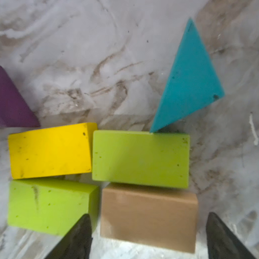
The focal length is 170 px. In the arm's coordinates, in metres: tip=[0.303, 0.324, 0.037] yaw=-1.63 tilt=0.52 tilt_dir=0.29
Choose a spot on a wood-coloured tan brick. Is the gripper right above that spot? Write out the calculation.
Wood-coloured tan brick: pixel (147, 203)
Going straight down, the gripper lands at: (151, 222)
Error right in the picture ≈ -0.003 m
Error up in the picture ≈ 0.010 m
Picture right, in the arm's axes = (cos(yaw), sin(yaw)) = (cos(-1.63), sin(-1.63)) = (-0.059, -0.998)
Picture up, in the arm's axes = (-sin(yaw), cos(yaw)) = (0.998, -0.059)
Move = error right × picture right + error up × picture up = -0.003 × (-0.059, -0.998) + 0.010 × (0.998, -0.059) = (0.010, 0.002) m
New position = tip + move = (0.303, 0.324) + (0.010, 0.002) = (0.313, 0.326) m
Distance to move = √(0.010² + 0.002²) = 0.010 m
Lined up (within 0.02 m)? 0.010 < 0.02, so yes
